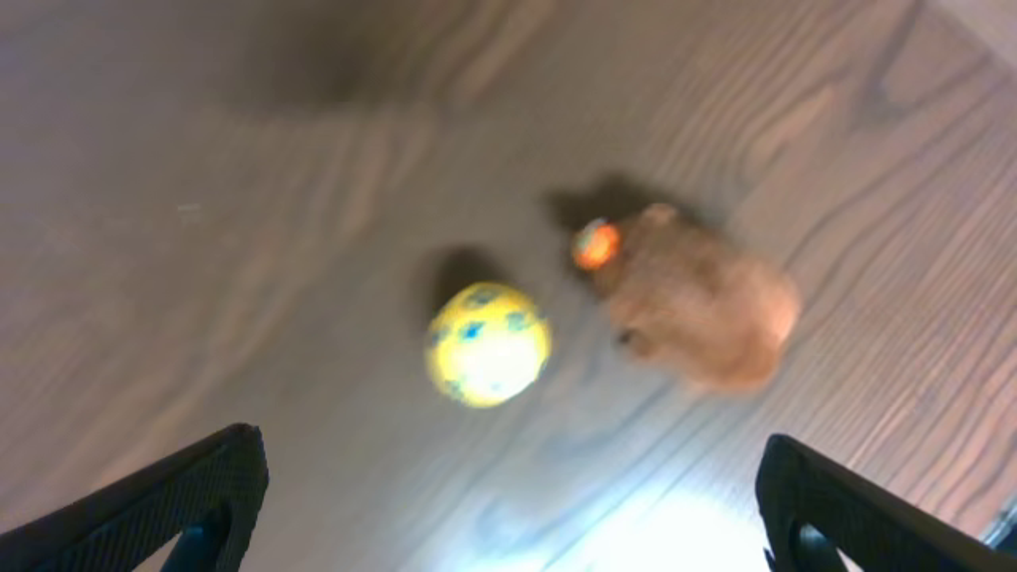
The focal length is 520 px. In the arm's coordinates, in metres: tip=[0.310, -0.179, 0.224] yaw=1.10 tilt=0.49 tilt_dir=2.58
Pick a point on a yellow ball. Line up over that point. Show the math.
Yellow ball: at (488, 334)
Going straight down, the gripper lands at: (489, 370)
Error right in the image ≈ -0.001 m
Error up in the image ≈ 0.019 m
Image right, in the arm's axes = (cos(yaw), sin(yaw)) = (cos(1.10), sin(1.10)) = (0.454, 0.891)
Image up, in the arm's axes = (-sin(yaw), cos(yaw)) = (-0.891, 0.454)
Move = error right × image right + error up × image up = -0.001 × (0.454, 0.891) + 0.019 × (-0.891, 0.454) = (-0.017, 0.008) m
Goal = tip + move = (0.310, -0.179) + (-0.017, 0.008) = (0.293, -0.171) m
Length of the move = √((-0.017)² + 0.008²) = 0.019 m
Lined up to begin with (within 0.02 m)? 0.019 < 0.02, so yes
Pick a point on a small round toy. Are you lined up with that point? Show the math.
Small round toy: at (598, 240)
Going straight down, the gripper lands at: (489, 370)
Error right in the image ≈ 0.062 m
Error up in the image ≈ 0.071 m
Image right, in the arm's axes = (cos(yaw), sin(yaw)) = (cos(1.10), sin(1.10)) = (0.454, 0.891)
Image up, in the arm's axes = (-sin(yaw), cos(yaw)) = (-0.891, 0.454)
Move = error right × image right + error up × image up = 0.062 × (0.454, 0.891) + 0.071 × (-0.891, 0.454) = (-0.035, 0.087) m
Goal = tip + move = (0.310, -0.179) + (-0.035, 0.087) = (0.275, -0.092) m
Length of the move = √((-0.035)² + 0.087²) = 0.094 m
Lined up (within 0.02 m)? 0.094 ≥ 0.02, so no
